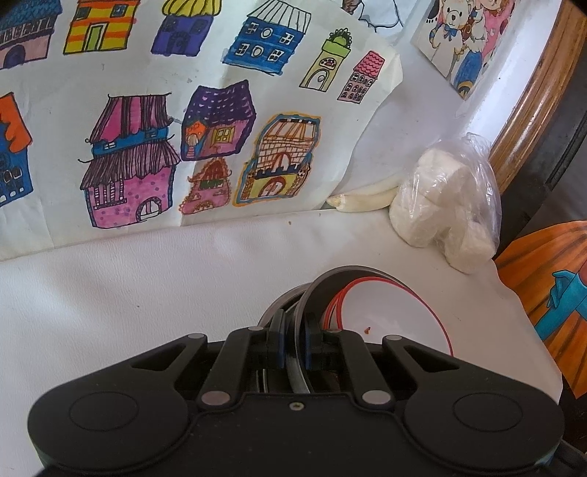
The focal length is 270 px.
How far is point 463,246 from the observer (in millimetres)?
360

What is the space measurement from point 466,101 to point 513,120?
0.12 metres

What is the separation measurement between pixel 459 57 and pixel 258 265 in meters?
0.40

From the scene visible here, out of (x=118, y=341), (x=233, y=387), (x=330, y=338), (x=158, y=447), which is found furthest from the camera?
(x=118, y=341)

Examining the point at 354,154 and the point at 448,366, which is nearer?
the point at 448,366

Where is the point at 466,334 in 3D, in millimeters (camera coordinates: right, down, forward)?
(216, 104, 289)

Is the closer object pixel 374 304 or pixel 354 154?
pixel 374 304

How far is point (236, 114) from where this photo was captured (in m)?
0.19

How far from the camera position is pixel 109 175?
0.16 metres

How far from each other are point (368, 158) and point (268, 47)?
0.696ft

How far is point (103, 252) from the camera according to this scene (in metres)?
0.18

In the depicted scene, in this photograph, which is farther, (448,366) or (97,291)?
(97,291)

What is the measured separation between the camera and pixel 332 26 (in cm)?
16.3

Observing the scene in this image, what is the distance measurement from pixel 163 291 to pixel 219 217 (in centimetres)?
9.9

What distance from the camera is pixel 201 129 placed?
17.9cm

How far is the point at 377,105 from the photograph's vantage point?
10.43 inches

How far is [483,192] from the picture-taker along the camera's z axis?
31.0cm

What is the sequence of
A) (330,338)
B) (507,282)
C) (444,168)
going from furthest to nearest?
(507,282)
(444,168)
(330,338)

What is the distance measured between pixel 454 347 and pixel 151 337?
30.2 cm

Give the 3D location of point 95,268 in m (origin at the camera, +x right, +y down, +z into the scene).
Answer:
(-0.152, 0.012, 0.167)

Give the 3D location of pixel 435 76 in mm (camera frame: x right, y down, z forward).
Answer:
(188, -237, 277)

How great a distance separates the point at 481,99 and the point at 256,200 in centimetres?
51.1

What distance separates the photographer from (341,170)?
0.32 m
